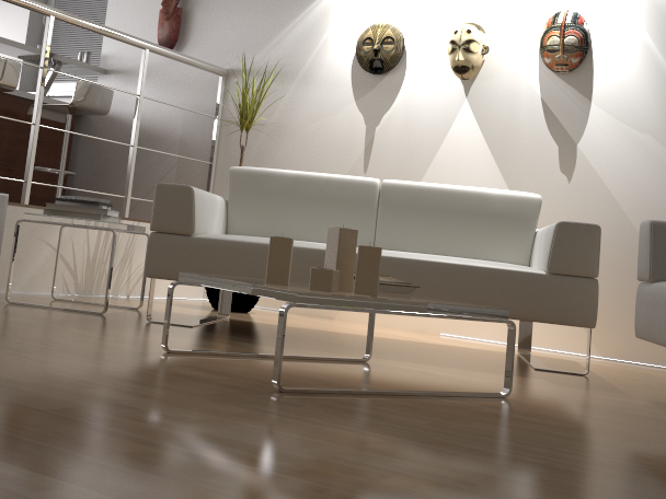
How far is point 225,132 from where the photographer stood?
6130mm

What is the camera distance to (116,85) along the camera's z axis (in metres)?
6.65

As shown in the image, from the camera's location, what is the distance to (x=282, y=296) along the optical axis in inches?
98.8

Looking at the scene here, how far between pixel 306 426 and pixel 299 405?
0.26 meters

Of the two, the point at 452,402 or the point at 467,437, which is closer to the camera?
the point at 467,437

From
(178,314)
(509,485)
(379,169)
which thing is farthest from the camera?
(379,169)

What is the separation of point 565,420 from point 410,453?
821mm

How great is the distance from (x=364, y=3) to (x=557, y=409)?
11.5 feet

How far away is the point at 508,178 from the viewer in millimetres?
5150

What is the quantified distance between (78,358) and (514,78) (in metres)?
3.27

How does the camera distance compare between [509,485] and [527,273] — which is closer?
[509,485]

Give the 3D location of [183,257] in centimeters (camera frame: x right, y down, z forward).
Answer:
(-61, 3, 389)

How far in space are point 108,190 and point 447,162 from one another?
254cm

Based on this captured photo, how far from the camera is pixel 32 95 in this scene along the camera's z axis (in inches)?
250

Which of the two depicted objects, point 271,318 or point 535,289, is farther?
point 271,318

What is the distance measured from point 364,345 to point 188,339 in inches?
35.3

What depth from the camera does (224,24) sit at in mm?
6194

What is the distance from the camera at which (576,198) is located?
4.96m

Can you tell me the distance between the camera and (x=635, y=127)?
483 centimetres

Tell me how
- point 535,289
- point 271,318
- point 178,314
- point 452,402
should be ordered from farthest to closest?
1. point 271,318
2. point 178,314
3. point 535,289
4. point 452,402

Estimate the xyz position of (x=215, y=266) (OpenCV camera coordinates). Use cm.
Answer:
(-47, 7, 387)

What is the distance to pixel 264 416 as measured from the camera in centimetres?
206

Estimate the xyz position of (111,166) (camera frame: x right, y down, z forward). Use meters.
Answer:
(-1.55, -0.57, 6.62)
